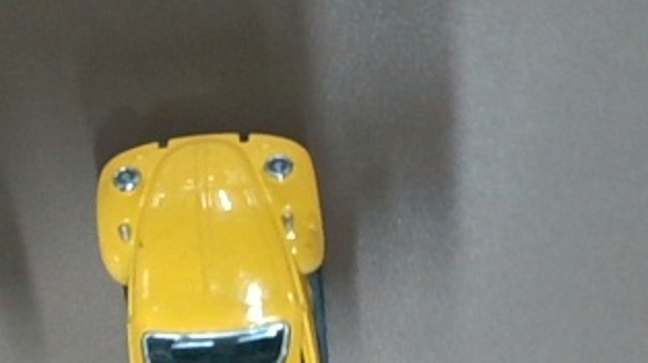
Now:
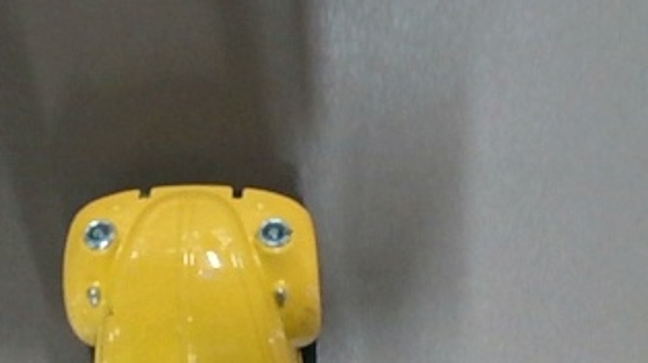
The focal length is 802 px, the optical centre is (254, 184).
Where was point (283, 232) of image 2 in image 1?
moved
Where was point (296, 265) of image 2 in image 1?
moved
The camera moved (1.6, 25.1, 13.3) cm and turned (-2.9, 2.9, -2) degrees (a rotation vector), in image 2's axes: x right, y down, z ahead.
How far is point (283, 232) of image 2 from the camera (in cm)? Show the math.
Match in image 1: it moved, so can't triangulate
Depth by eye ≈ 14.0 cm
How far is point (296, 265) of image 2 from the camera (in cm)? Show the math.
Match in image 1: it moved, so can't triangulate
Depth by eye ≈ 14.0 cm
